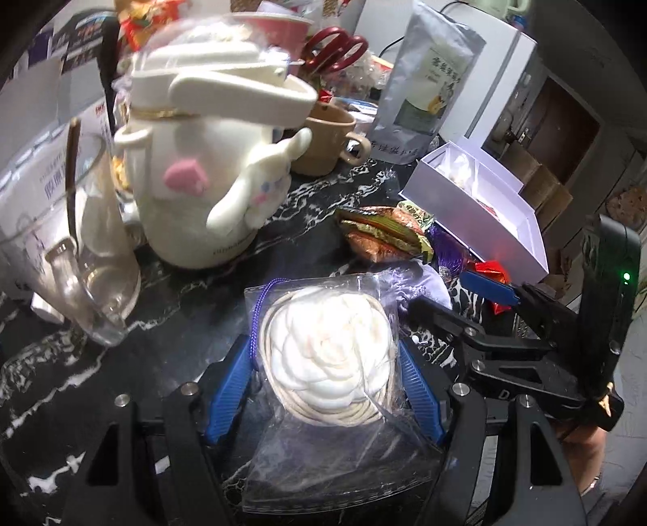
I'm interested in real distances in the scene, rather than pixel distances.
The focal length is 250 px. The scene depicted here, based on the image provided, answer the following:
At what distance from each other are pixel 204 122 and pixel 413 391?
0.143 m

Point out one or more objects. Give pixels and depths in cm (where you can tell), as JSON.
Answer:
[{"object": "cream plush-covered kettle", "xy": [202, 178], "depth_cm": 9.9}, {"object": "glass jug", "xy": [81, 259]}, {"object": "black marble table", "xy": [61, 405]}, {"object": "white fabric flower", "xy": [330, 360], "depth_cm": 9.9}]

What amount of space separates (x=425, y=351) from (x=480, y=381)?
3.57 inches

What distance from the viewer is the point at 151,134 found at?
0.080m

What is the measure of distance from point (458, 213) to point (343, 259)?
16.5 cm

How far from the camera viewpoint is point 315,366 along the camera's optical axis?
0.100 m

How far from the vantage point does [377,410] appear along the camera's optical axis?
0.098 m

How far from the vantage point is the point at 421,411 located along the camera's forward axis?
0.247 ft

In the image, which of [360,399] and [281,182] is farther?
[281,182]

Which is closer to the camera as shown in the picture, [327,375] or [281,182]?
[327,375]

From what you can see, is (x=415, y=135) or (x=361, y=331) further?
(x=415, y=135)

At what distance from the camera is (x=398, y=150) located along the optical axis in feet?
1.126

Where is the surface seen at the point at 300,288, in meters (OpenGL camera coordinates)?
(-0.012, -0.008, -0.130)

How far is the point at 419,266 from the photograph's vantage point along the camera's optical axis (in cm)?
17.8

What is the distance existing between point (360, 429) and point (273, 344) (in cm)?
5.7

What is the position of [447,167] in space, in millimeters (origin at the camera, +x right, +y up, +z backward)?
(212, 181, -356)

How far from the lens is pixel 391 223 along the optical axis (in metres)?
0.175

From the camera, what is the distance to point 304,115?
0.108 metres
